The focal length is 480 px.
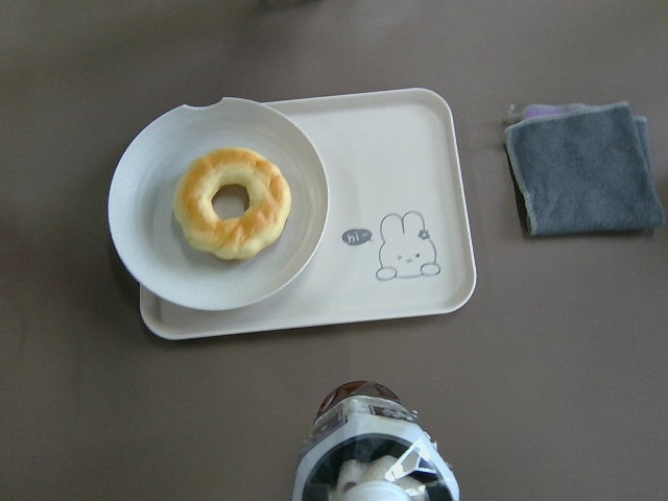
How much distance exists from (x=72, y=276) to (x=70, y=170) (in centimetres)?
10.8

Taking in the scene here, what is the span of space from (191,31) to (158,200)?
0.194m

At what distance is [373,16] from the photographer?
1.675 ft

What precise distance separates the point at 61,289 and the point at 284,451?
0.848ft

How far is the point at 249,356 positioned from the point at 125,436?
12.8cm

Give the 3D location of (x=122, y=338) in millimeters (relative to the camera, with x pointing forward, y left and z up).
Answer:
(445, 196, -83)

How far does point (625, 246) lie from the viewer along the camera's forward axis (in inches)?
17.70

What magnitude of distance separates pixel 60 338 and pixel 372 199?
0.319m

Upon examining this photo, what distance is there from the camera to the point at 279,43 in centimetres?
50.6

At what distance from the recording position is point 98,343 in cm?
44.4

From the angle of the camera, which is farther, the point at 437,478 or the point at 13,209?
the point at 13,209

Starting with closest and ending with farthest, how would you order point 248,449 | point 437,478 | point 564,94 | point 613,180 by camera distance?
point 437,478, point 248,449, point 613,180, point 564,94

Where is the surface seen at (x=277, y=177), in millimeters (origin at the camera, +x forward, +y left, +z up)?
(441, 53, 65)

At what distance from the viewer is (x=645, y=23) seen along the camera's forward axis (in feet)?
1.641

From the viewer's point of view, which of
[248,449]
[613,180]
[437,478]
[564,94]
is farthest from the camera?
[564,94]

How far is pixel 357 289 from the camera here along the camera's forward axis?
44.7cm

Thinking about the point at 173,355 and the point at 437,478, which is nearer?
the point at 437,478

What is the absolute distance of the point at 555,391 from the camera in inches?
16.65

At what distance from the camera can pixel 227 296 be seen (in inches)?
17.02

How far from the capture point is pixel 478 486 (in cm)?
40.8

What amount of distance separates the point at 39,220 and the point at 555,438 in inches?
20.46

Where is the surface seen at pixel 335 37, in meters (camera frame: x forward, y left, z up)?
(0.506, 0.000, 0.222)

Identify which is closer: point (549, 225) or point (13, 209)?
point (549, 225)
